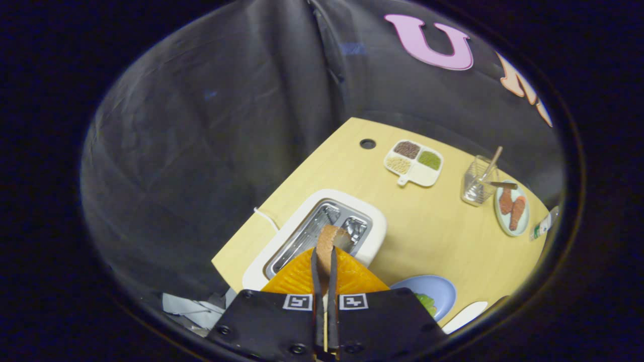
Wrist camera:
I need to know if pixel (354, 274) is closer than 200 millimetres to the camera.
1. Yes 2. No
1
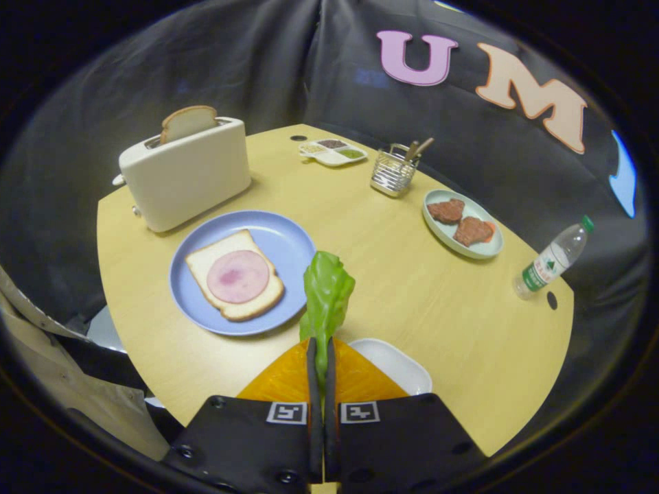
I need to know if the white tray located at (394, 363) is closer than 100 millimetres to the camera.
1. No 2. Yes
1
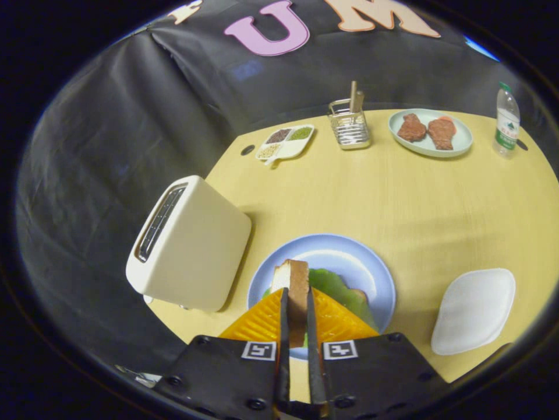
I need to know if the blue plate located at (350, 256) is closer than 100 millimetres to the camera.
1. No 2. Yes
1
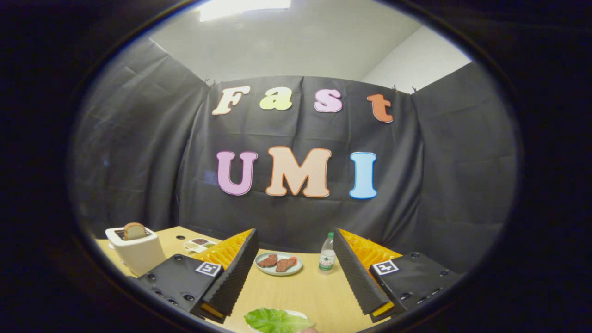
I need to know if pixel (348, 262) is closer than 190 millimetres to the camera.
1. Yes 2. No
1
